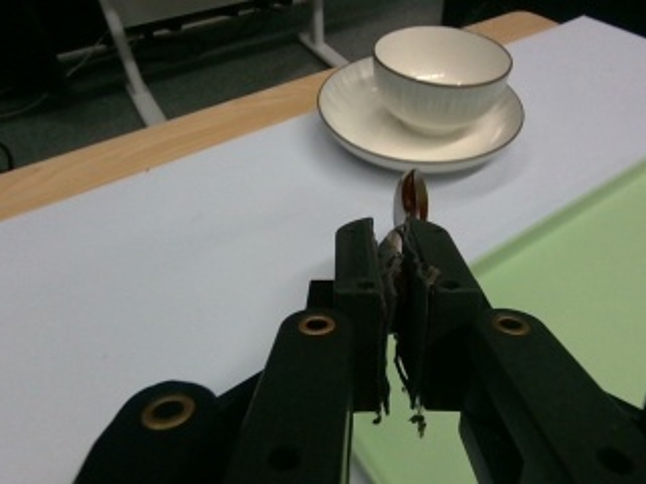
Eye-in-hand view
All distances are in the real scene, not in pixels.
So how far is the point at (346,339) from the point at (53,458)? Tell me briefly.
Somewhere around 9.1in.
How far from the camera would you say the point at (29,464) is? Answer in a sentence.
Its depth is about 9.0in.
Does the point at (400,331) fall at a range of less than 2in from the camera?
No
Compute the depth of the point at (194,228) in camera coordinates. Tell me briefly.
About 13.1in from the camera.
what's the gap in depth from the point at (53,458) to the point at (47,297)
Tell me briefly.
Roughly 2.7in.
